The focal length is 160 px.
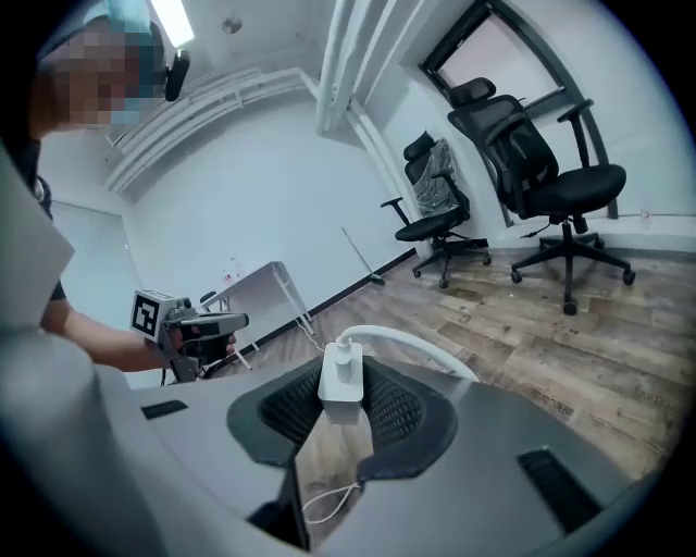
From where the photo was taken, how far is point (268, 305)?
1800 mm

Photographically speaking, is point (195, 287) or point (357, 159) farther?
point (357, 159)

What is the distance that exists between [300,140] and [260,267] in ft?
5.648

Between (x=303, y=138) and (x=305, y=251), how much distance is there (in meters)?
1.484

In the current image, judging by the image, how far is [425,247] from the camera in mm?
1712

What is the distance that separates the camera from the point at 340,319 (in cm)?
152.4

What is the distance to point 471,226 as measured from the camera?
1.267 m

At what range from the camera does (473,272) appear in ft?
3.440

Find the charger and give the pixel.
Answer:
(339, 384)

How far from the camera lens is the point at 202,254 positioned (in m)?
1.557

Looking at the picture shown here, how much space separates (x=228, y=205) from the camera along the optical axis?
5.200ft

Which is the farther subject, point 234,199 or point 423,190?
point 234,199

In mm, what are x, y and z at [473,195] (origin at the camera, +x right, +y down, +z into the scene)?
(1068, -671, 1076)

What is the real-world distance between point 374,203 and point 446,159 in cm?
106.6

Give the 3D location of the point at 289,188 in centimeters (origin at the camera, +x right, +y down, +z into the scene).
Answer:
(-64.2, -102.3, 174.0)

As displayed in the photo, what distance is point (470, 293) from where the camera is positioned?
0.881 meters

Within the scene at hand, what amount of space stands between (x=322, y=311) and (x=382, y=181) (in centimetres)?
188.2

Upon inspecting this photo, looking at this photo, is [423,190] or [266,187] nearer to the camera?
[423,190]
